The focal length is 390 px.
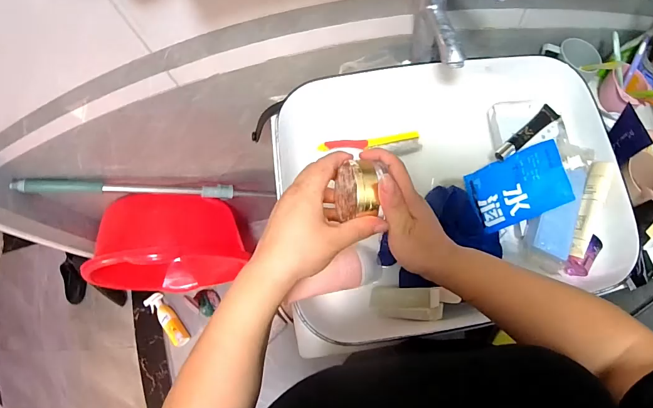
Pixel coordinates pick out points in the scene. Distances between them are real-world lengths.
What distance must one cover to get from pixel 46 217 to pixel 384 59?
1023 millimetres

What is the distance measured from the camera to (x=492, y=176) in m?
0.540

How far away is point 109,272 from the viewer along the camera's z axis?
3.806 ft

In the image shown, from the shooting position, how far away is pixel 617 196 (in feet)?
1.470

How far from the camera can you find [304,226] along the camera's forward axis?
1.093 feet

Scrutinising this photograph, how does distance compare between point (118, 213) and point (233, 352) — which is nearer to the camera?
point (233, 352)

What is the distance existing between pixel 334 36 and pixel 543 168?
371 mm

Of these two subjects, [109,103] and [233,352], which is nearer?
[233,352]

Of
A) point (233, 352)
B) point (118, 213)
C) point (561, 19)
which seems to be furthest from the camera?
point (118, 213)

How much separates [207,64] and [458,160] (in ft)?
1.456

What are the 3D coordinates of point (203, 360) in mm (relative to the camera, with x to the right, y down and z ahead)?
(-114, 136, 316)

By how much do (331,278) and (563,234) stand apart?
33.1cm

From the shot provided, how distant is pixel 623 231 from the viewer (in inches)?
17.24

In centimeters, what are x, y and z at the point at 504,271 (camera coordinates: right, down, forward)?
(16.3, 6.1, 32.6)

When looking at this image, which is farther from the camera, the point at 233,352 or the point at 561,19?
the point at 561,19

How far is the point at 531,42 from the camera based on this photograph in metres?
0.618

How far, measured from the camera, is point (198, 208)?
105.9cm

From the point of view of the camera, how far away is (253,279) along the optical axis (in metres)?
0.329

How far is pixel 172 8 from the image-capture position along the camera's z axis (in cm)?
47.2

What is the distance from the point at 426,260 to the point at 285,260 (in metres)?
0.130

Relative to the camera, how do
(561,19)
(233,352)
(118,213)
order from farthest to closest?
(118,213), (561,19), (233,352)

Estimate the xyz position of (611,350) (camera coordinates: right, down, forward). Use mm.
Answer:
(225, 116, 232)

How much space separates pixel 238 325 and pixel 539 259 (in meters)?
0.416
